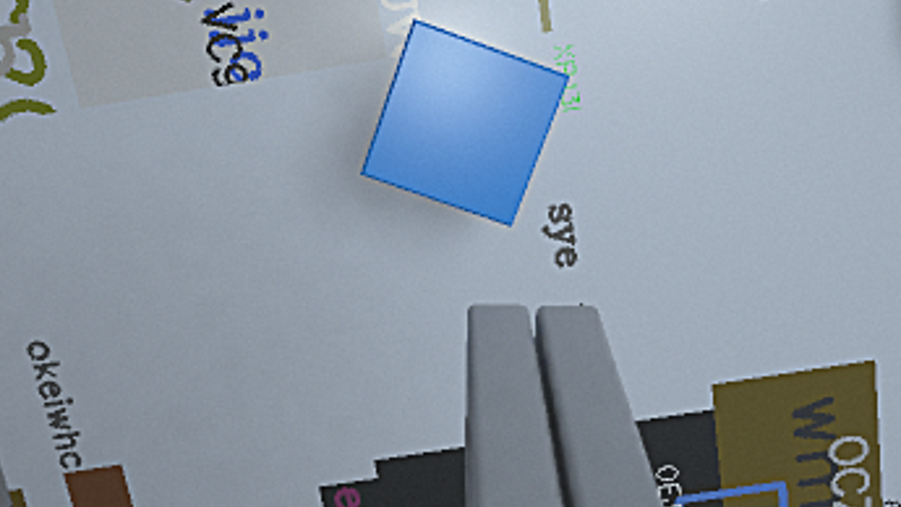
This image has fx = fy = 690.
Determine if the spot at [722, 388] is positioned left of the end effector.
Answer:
nope
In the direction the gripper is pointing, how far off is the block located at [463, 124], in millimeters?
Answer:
110 mm
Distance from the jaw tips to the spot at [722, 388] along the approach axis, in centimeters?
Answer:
13.6 cm
